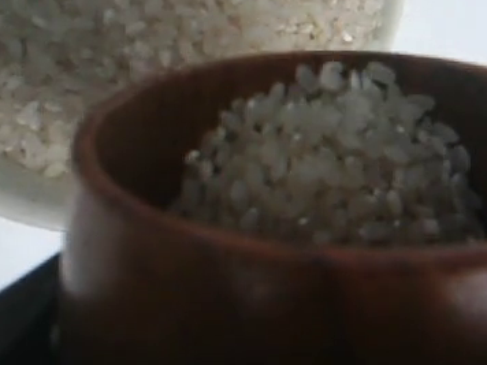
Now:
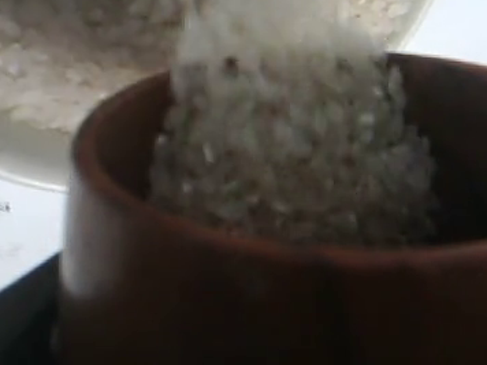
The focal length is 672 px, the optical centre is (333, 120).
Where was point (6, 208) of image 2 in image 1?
hidden
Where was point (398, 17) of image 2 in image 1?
[376, 10]
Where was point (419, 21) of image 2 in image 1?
[398, 10]
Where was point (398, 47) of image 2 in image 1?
[387, 40]
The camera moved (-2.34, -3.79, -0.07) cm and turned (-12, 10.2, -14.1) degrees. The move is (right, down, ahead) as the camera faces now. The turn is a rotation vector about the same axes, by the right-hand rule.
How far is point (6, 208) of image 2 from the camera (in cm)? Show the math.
Same point in image 1: hidden, so can't triangulate
Estimated depth ~ 21.5 cm
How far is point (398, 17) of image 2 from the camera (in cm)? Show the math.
Same point in image 1: (376, 10)
Lens distortion: small
Without the rotation = (376, 10) rotated by (12, -10.2, 14.1) degrees = (301, -141)
Parallax in y = -141 - 17 = -158 px
Pixels from centre = -141 - 120 = -261 px
Depth = (focal length * move down - pixels from centre * move ahead) / parallax = (672 * (-3.79) - (-261) * (-0.07)) / (-158) = (-2546.88 - 18.27) / (-158) = -2565.15 / (-158) = 16.2 cm
